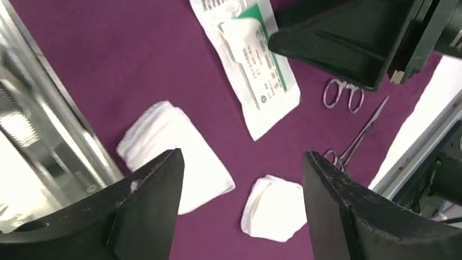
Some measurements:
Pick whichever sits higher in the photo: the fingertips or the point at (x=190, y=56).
the point at (x=190, y=56)
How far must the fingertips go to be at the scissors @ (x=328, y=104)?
about 21.9 cm
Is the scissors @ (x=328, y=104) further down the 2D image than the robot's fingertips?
no
